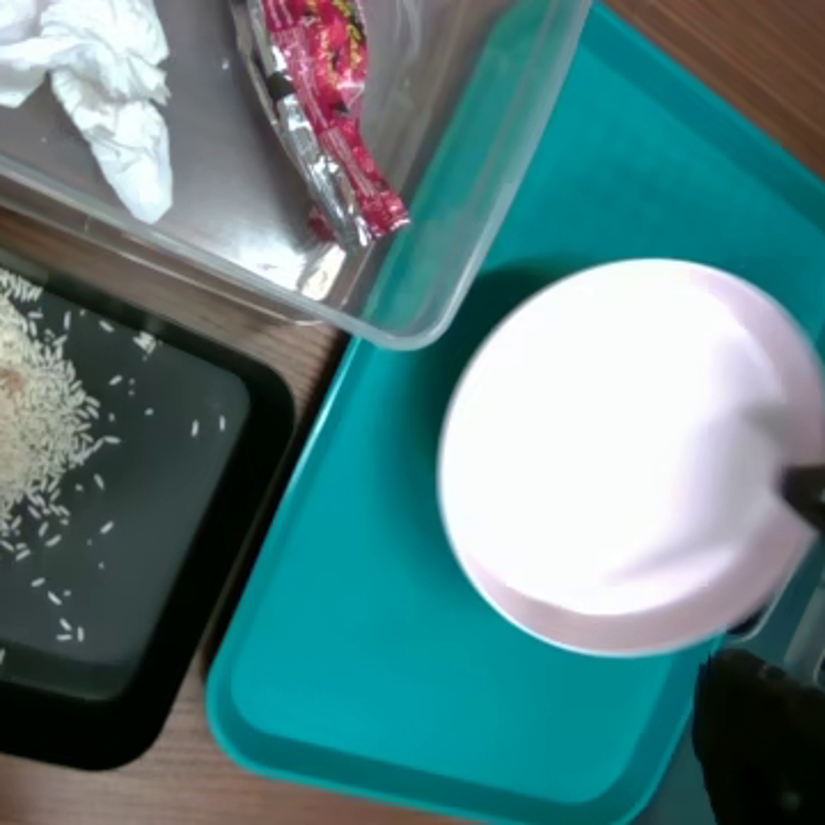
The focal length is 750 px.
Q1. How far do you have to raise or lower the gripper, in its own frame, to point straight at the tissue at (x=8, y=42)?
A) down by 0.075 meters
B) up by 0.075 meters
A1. B

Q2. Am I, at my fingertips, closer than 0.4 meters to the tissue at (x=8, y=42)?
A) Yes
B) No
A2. A

